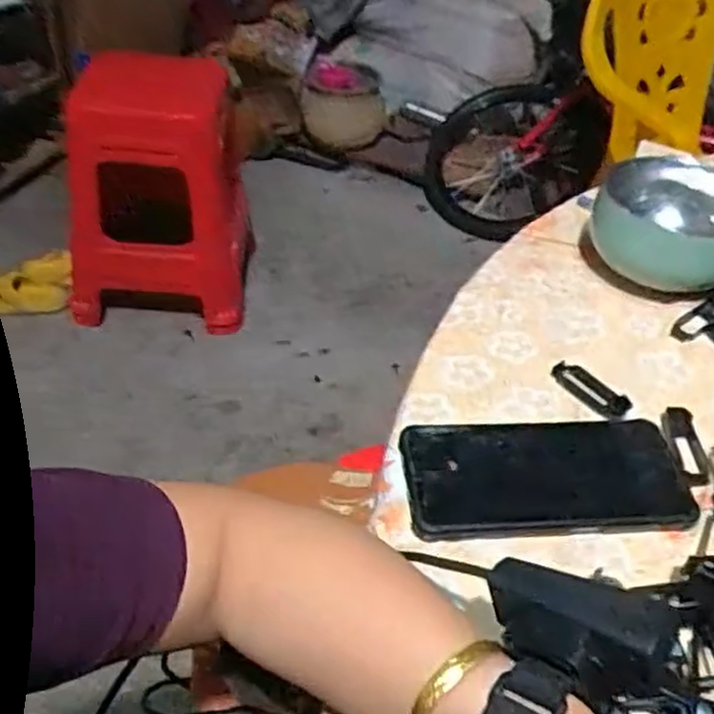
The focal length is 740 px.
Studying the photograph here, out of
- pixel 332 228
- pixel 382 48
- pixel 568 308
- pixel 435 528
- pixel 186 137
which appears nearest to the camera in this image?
pixel 435 528

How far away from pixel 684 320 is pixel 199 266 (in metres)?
1.175

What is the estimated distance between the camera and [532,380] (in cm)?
50.4

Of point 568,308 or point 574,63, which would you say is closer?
point 568,308

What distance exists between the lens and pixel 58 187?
1.957m

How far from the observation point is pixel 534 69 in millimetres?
2113

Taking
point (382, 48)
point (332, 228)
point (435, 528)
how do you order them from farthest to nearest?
1. point (382, 48)
2. point (332, 228)
3. point (435, 528)

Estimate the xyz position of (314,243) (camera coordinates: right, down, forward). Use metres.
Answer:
(-0.112, -0.301, 1.947)

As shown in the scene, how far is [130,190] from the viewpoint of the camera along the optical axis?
4.842 feet

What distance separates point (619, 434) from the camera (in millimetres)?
461

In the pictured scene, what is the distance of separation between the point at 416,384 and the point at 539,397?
0.082 meters

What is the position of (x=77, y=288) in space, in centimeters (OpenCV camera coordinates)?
(-61.4, -15.0, 161.7)

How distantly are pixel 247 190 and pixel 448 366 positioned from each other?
158.2cm

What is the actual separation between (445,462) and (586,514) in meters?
0.084

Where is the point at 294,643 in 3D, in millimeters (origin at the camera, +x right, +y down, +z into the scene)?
(-28, 128, 330)

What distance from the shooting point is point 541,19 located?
2.009 meters

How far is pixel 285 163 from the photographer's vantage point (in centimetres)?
224.9

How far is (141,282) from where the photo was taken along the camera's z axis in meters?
1.586

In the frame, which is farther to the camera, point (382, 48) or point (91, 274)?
point (382, 48)

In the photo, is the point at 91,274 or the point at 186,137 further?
the point at 91,274

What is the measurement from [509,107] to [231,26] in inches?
35.98

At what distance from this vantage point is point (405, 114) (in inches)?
88.97

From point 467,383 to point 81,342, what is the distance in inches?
51.21
